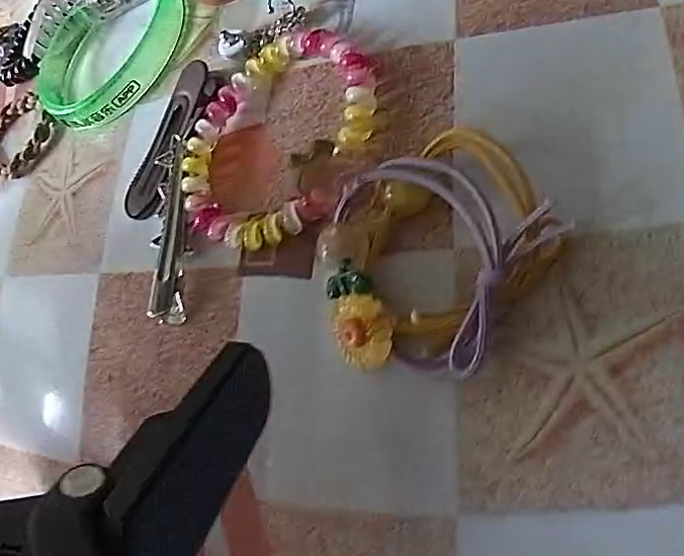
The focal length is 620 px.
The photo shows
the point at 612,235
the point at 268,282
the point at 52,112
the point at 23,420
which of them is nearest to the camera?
the point at 612,235

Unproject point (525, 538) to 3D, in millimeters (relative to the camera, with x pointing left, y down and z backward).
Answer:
(-37, 59, -127)

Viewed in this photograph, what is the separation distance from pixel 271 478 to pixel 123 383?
0.062 metres

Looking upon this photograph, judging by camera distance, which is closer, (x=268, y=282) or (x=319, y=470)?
(x=319, y=470)

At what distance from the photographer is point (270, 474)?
6.30 inches

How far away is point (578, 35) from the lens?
15.4cm

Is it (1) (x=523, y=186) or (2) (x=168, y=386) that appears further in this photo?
(2) (x=168, y=386)

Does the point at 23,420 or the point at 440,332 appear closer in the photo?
the point at 440,332

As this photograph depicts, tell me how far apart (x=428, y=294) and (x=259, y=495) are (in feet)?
0.232

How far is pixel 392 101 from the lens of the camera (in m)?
0.176

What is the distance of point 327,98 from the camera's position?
0.614 feet

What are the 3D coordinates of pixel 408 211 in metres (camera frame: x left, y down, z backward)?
(-0.017, -0.017, -0.159)

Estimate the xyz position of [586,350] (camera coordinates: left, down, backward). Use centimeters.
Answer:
(-5.4, 1.7, -13.2)

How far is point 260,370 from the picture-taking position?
11.6 cm

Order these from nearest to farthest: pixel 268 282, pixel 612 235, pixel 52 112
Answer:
pixel 612 235
pixel 268 282
pixel 52 112

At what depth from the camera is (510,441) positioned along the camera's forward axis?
0.135m

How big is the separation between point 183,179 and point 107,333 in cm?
5.8

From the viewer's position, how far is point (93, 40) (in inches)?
10.23

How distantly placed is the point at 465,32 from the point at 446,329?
0.089 meters

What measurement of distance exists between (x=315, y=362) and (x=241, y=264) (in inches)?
1.53

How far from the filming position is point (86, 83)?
0.250 meters

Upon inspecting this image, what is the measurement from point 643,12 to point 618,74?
22 millimetres

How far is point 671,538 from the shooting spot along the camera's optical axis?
11.2 cm
